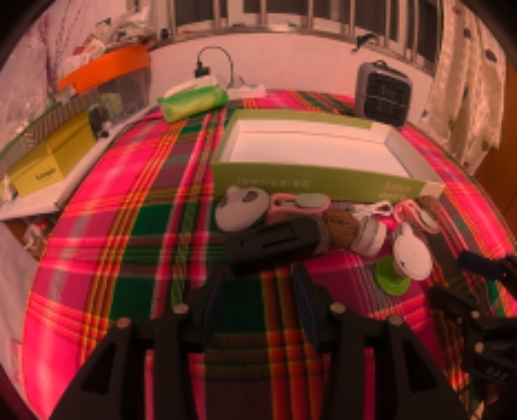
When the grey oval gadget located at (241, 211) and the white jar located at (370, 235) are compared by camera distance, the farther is the grey oval gadget.
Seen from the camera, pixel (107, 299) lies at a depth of 11.0 centimeters.
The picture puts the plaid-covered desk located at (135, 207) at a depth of 17.4 centimeters.
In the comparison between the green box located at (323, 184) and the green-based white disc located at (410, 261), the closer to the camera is the green-based white disc.
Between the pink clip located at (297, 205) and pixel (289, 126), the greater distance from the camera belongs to pixel (289, 126).
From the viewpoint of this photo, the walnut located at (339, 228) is 12.7 centimeters away.
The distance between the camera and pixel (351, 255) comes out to 13.5 centimeters.
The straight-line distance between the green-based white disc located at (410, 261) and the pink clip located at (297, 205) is 8.8 centimeters.
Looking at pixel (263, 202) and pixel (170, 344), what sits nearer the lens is pixel (170, 344).
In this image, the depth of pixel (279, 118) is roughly 25.1 centimeters.
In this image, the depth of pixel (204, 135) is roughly 27.3 centimeters.
